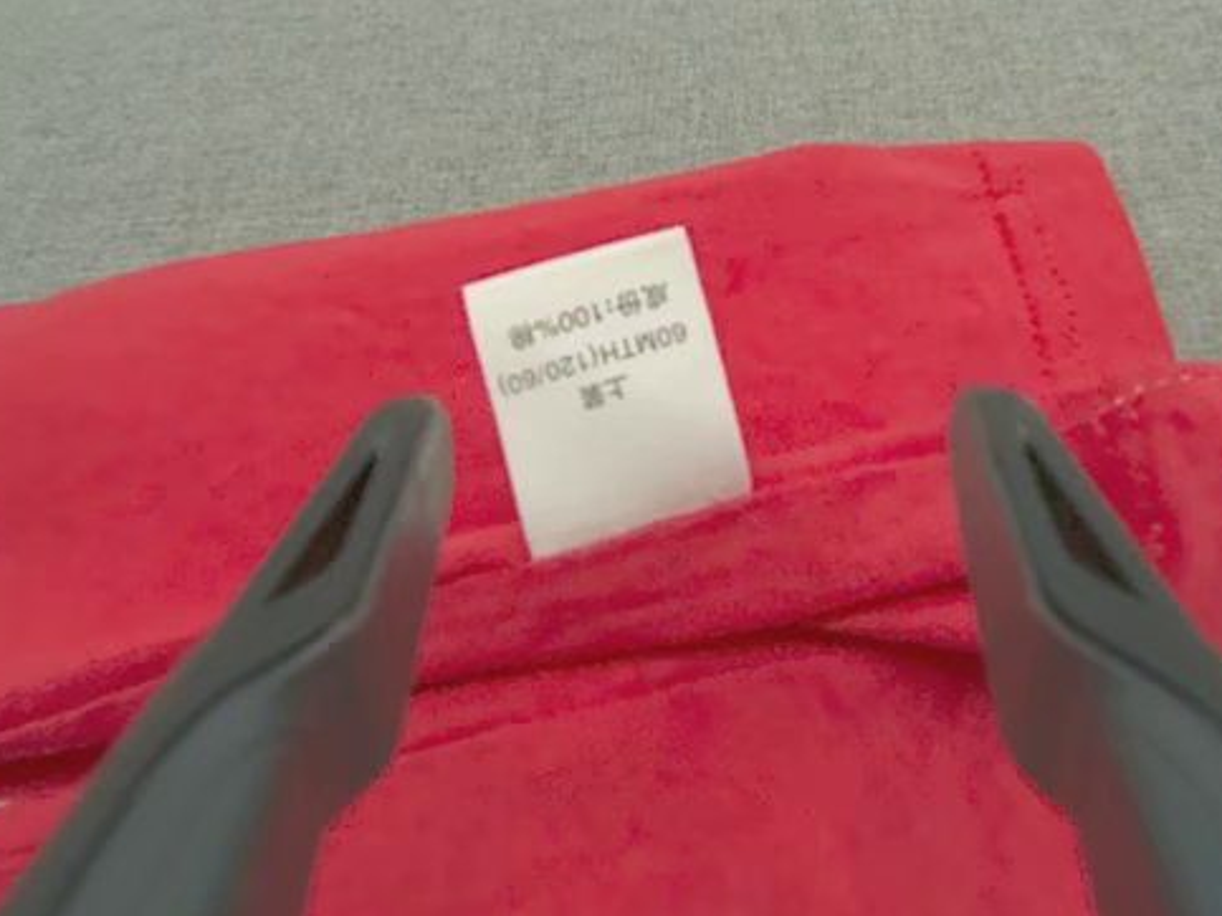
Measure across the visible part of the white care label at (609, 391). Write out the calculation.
True size ~ 2.7 cm
Endpoints: (496, 422), (723, 360)
Size in the image = sqrt((723 - 496)**2 + (422 - 360)**2) = 235 px
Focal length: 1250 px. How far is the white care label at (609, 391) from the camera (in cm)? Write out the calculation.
Distance = focal length * true size / size in the image = 1250 * 2.7 / 235 = 14.4 cm
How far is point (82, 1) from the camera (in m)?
0.321
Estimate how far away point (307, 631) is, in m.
0.080
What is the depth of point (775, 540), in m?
0.153
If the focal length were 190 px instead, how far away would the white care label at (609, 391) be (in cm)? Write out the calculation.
Distance = focal length * true size / size in the image = 190 * 2.7 / 235 = 2.2 cm
